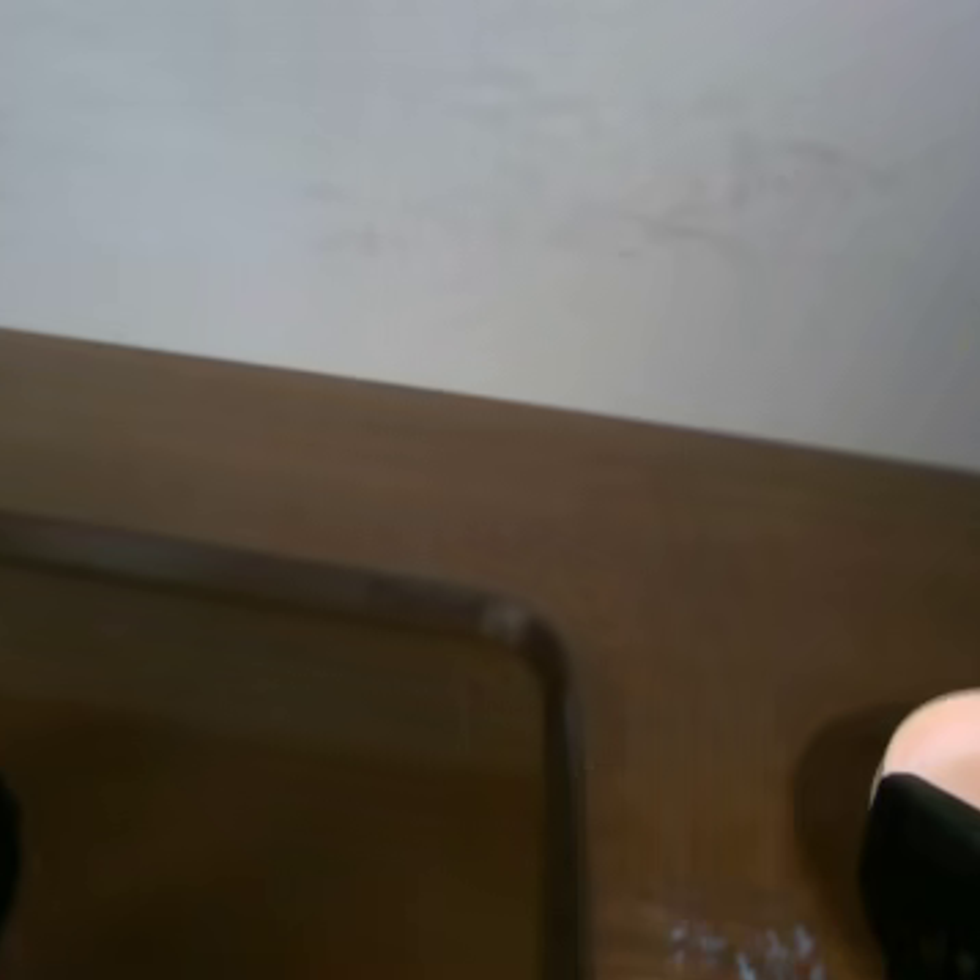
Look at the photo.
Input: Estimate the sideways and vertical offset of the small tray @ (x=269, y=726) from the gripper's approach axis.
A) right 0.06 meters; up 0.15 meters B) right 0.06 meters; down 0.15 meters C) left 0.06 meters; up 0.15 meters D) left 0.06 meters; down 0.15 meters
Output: D
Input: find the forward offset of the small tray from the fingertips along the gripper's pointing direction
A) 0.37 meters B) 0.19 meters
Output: B
